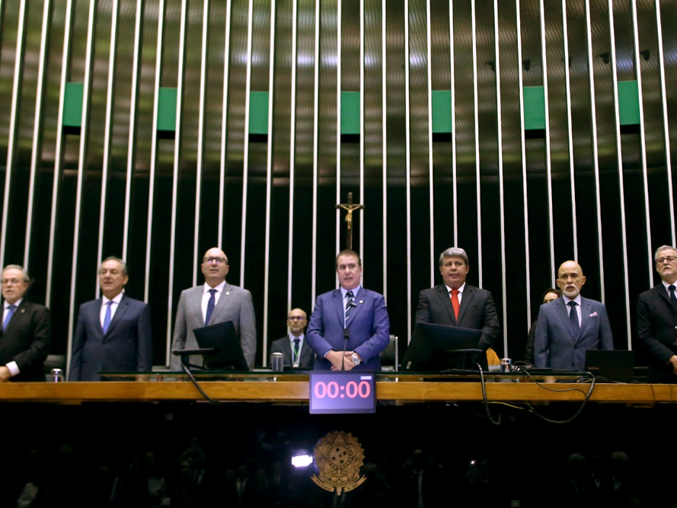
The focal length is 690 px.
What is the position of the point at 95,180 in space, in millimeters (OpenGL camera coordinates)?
(-2252, 685, -6407)

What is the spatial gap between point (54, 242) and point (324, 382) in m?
4.65

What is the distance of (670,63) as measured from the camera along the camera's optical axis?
21.2 feet

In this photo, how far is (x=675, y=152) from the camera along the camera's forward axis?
248 inches

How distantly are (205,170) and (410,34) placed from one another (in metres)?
2.42

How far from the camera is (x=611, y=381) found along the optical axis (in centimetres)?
261

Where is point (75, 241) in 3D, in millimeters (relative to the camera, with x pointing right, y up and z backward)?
(-2363, 110, -6221)

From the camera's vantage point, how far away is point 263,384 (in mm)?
2368

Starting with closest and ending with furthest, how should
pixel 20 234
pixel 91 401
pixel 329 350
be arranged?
pixel 91 401
pixel 329 350
pixel 20 234

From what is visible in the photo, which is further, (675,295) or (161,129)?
(161,129)

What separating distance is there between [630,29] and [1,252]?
618 cm

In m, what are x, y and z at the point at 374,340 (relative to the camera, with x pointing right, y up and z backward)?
(0.18, -0.43, -3.36)

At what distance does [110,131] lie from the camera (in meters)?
6.51

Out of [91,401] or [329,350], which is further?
[329,350]

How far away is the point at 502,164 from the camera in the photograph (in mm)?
6467

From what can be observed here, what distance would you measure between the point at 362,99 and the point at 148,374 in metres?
4.69

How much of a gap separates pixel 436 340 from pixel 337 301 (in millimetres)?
1086

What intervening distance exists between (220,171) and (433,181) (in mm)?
2022

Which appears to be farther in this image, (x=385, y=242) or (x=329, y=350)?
(x=385, y=242)

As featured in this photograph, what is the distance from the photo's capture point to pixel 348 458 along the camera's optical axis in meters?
2.51

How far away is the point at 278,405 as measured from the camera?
2.57m

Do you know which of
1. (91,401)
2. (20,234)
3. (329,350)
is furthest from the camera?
(20,234)

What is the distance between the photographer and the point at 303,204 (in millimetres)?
6507
